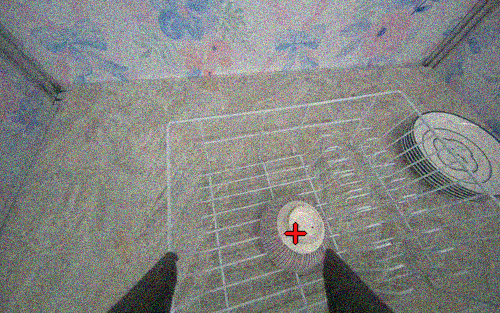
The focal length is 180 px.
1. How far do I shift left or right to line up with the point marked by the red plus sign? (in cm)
7.1 cm to the right
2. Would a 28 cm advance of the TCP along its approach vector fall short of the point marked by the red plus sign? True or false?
False
